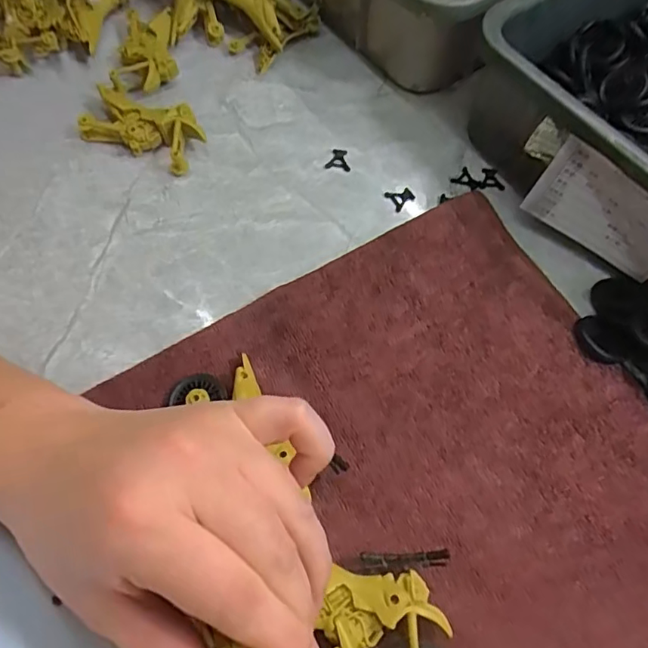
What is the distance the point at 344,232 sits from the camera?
422mm

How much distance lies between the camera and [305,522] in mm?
190

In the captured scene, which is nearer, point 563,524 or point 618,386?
point 563,524

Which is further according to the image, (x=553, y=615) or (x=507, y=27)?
(x=507, y=27)

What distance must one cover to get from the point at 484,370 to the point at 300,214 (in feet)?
0.608

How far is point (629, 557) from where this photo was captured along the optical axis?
32.4 cm

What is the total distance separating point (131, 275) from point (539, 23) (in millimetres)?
377

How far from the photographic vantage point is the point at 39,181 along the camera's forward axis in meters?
0.439

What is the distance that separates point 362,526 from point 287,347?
12.3 cm

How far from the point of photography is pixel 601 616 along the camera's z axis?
30.9cm

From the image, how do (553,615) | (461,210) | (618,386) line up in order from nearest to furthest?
1. (553,615)
2. (618,386)
3. (461,210)

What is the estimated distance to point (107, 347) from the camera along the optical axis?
1.224ft

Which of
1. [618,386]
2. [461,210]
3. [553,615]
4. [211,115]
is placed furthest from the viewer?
[211,115]

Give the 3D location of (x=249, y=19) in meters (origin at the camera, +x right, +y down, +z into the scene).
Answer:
(-0.070, -0.287, 0.511)

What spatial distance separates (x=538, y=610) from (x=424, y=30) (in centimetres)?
41.2

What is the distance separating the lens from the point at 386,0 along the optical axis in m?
0.435

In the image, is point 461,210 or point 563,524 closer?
point 563,524

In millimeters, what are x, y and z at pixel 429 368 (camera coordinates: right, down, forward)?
(72, 31, 371)

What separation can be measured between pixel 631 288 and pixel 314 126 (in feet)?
0.941

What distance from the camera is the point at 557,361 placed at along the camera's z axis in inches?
14.90

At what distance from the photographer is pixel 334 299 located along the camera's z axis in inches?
15.42

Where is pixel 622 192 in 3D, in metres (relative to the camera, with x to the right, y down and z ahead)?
(0.203, -0.089, 0.368)

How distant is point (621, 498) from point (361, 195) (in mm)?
284
